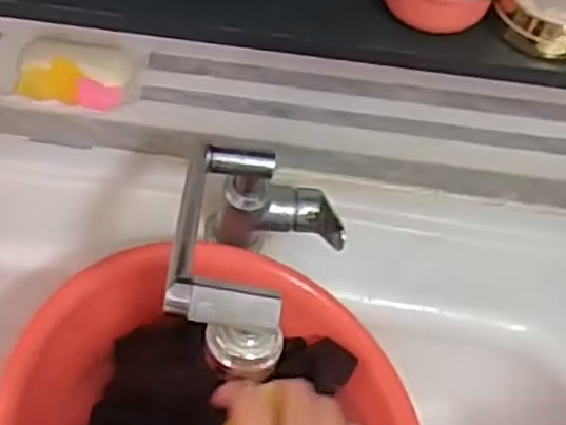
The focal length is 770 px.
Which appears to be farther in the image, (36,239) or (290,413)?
(36,239)

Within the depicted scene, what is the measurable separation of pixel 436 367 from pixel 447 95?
276mm

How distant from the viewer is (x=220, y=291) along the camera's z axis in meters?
0.475

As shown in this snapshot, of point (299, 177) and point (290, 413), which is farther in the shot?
point (299, 177)

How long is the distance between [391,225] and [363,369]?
17.2cm

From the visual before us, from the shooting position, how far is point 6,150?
756mm

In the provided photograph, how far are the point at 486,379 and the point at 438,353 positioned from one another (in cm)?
4.8

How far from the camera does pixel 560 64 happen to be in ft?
1.816

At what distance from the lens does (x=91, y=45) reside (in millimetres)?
645

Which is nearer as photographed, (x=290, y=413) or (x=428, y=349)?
(x=290, y=413)

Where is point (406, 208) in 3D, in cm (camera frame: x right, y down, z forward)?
(12.4, -0.5, 83.2)

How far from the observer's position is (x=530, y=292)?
2.700ft

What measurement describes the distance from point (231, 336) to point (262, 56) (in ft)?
0.892

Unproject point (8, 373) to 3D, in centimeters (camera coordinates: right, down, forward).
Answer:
(-21.4, 12.6, 57.7)

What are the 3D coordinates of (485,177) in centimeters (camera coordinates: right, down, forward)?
(19.5, -3.5, 80.3)

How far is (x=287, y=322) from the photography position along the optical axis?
0.752m

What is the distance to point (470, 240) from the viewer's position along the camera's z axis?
83.6 centimetres

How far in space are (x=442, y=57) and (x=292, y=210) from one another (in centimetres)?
20.5

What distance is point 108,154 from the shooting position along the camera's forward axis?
790mm

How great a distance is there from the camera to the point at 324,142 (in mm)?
804

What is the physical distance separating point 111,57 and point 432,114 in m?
0.292
